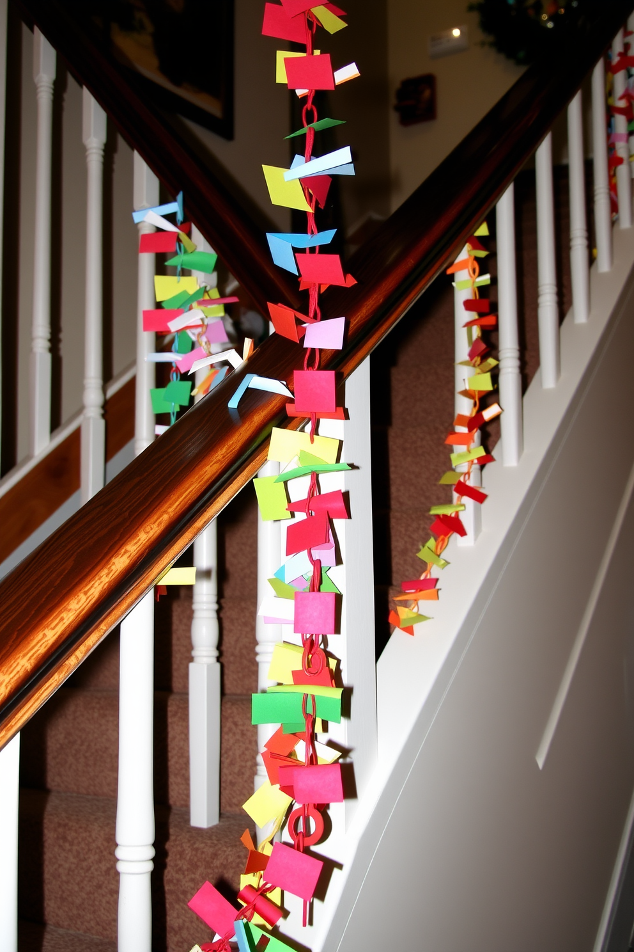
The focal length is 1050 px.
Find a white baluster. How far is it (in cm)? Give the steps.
Position in the image: (204, 659)
Edges: (194, 226), (204, 825)
Apparent size = sqrt((204 - 194)^2 + (825 - 226)^2) = 599 px
Actual size ≈ 88.5 cm
Distance from the camera = focal length * actual size / apparent size = 1050 * 88.5 / 599 = 155.1 cm
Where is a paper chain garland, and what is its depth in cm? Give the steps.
Position in the image: (457, 439)
Edges: (411, 633), (486, 224)
Apparent size = sqrt((486 - 411)^2 + (633 - 224)^2) = 416 px
Actual size ≈ 58.7 cm
Distance from the camera = focal length * actual size / apparent size = 1050 * 58.7 / 416 = 148.2 cm
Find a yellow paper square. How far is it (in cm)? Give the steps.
Position in the image: (300, 442)
Edges: (270, 444), (339, 448)
Apparent size = sqrt((339 - 270)^2 + (448 - 444)^2) = 69 px
Actual size ≈ 7.2 cm
Distance from the camera = focal length * actual size / apparent size = 1050 * 7.2 / 69 = 109.6 cm
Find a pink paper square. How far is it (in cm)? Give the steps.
Position in the image: (312, 782)
Edges: (279, 778), (342, 787)
Apparent size = sqrt((342 - 279)^2 + (787 - 778)^2) = 64 px
Actual size ≈ 6.4 cm
Distance from the camera = focal length * actual size / apparent size = 1050 * 6.4 / 64 = 105.0 cm
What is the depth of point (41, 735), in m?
1.867
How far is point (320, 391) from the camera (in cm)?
110.4
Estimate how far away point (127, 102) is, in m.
1.647
